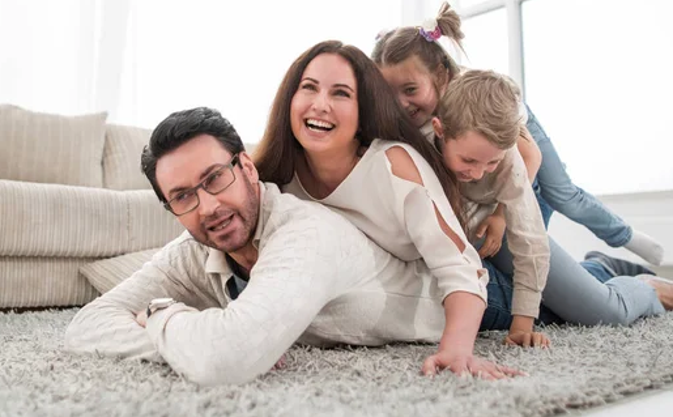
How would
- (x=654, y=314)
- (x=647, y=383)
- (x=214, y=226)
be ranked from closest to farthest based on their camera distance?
(x=647, y=383), (x=214, y=226), (x=654, y=314)

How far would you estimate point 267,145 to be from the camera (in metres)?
1.49

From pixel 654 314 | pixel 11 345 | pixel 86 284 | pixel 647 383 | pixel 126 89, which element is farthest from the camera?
pixel 126 89

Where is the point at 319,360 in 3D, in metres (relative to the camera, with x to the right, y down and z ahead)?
(-0.03, 0.29, 1.17)

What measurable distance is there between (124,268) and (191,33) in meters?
2.39

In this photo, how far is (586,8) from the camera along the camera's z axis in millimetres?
4445

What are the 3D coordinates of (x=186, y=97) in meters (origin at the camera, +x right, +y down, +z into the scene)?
(-1.02, -0.76, 4.26)

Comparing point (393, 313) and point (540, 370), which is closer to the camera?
point (540, 370)

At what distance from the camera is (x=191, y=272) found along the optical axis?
1.39m

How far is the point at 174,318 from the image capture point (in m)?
1.07

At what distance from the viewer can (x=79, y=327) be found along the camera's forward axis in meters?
1.29

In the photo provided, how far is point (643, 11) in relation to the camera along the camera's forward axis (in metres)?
4.08

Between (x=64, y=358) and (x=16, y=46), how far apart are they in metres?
3.13

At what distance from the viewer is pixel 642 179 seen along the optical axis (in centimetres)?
411

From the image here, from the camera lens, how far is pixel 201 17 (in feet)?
14.1

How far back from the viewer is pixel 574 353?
1.24 meters

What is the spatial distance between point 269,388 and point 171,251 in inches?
22.1

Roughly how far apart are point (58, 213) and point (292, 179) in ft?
4.10

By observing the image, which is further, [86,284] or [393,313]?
[86,284]

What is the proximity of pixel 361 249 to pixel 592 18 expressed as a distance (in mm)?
3900

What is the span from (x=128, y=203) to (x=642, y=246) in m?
2.06

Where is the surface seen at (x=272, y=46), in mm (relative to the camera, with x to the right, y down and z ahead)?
(-468, -1187, 4556)

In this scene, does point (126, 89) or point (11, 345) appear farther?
point (126, 89)
